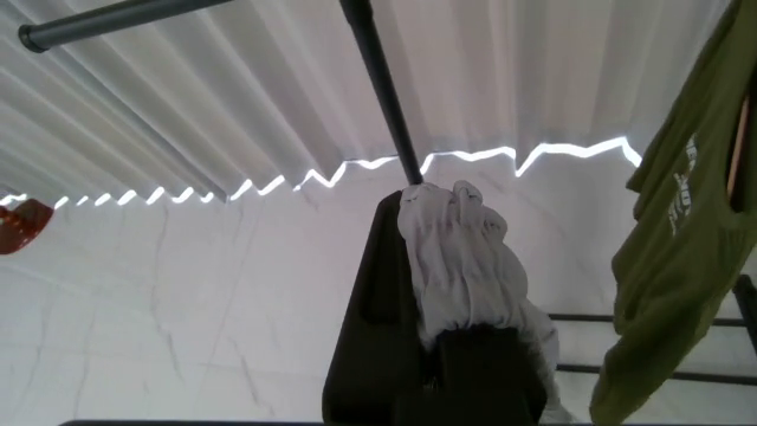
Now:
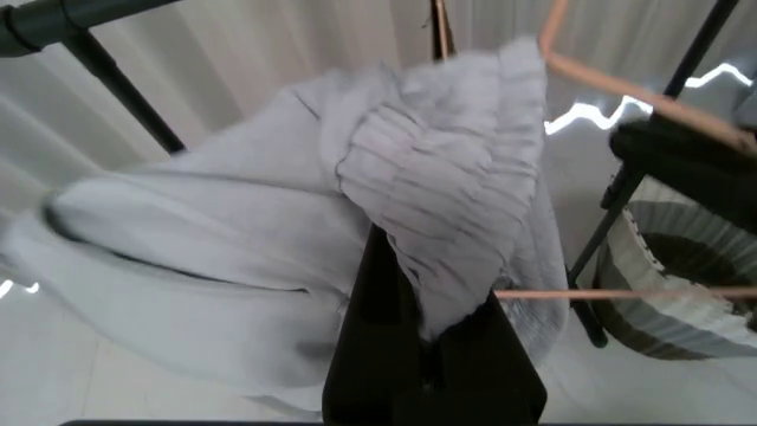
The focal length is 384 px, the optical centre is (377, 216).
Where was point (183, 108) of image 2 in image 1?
[363, 62]
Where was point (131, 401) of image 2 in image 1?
[260, 321]
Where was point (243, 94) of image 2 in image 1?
[423, 56]
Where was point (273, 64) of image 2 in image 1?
[465, 28]
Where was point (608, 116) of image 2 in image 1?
out of view
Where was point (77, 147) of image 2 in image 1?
[262, 85]
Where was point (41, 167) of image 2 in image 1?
[232, 99]
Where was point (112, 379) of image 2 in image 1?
[249, 296]
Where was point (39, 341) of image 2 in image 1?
[201, 246]
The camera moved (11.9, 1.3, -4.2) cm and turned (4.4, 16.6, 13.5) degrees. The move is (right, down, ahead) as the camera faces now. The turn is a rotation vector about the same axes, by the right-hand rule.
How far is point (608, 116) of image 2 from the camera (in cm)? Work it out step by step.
In image 1: out of view, so can't triangulate
Depth ~ 153.7 cm
